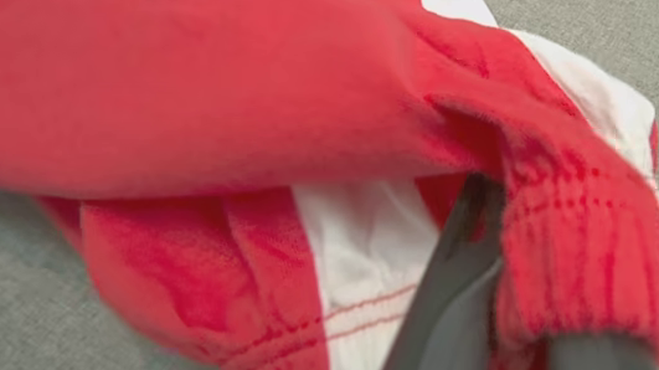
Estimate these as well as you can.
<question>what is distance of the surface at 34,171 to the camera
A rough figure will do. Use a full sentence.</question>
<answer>The camera is separated from the surface at 34,171 by 163 mm.</answer>
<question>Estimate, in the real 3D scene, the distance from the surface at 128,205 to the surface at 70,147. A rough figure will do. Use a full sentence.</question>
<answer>In the real scene, the surface at 128,205 and the surface at 70,147 are separated by 18 mm, point to point.</answer>
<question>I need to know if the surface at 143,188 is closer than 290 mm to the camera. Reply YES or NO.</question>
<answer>YES.</answer>
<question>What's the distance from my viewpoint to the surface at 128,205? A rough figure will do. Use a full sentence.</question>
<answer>The depth at the surface at 128,205 is 157 mm.</answer>
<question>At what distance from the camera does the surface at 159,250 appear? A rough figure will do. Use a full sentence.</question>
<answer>The surface at 159,250 sits 151 mm from the camera.</answer>
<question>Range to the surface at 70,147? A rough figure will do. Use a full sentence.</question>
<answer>The estimated depth of the surface at 70,147 from the camera is 157 mm.</answer>
